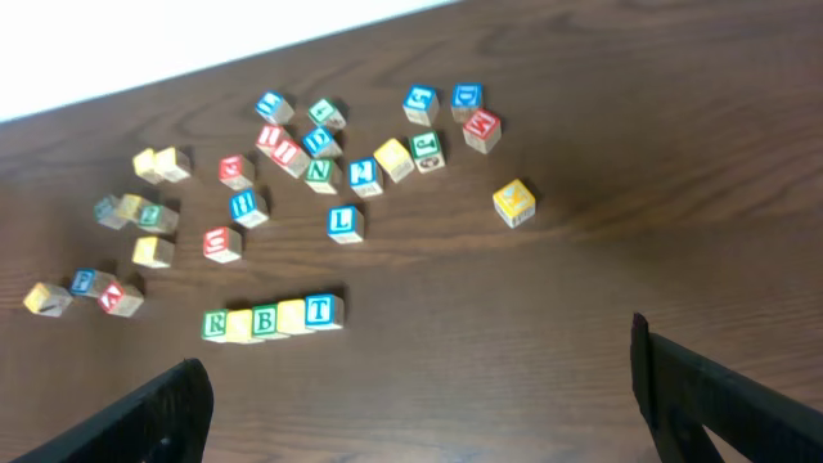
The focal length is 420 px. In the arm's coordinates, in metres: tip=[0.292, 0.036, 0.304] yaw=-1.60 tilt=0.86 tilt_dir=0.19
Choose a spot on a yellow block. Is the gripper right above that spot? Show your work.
Yellow block: at (289, 308)
Going straight down, the gripper lands at: (495, 402)
Offset right in the picture ≈ -0.196 m
Offset up in the picture ≈ 0.088 m
Picture right, in the arm's axes = (cos(yaw), sin(yaw)) = (cos(-1.60), sin(-1.60)) = (-0.029, -1.000)
Picture up, in the arm's axes = (-sin(yaw), cos(yaw)) = (1.000, -0.029)
Move = offset right × picture right + offset up × picture up = -0.196 × (-0.029, -1.000) + 0.088 × (1.000, -0.029) = (0.094, 0.193) m
New position = tip + move = (0.292, 0.036) + (0.094, 0.193) = (0.386, 0.229) m
Distance to move = √(0.094² + 0.193²) = 0.215 m
Lined up (within 0.02 m)? 0.215 ≥ 0.02, so no
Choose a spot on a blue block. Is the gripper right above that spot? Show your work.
Blue block: at (467, 97)
Going straight down, the gripper lands at: (495, 402)
Offset right in the picture ≈ -0.003 m
Offset up in the picture ≈ 0.310 m
Picture right, in the arm's axes = (cos(yaw), sin(yaw)) = (cos(-1.60), sin(-1.60)) = (-0.029, -1.000)
Picture up, in the arm's axes = (-sin(yaw), cos(yaw)) = (1.000, -0.029)
Move = offset right × picture right + offset up × picture up = -0.003 × (-0.029, -1.000) + 0.310 × (1.000, -0.029) = (0.310, -0.006) m
New position = tip + move = (0.292, 0.036) + (0.310, -0.006) = (0.602, 0.030) m
Distance to move = √(0.310² + (-0.006)²) = 0.310 m
Lined up (within 0.02 m)? 0.310 ≥ 0.02, so no
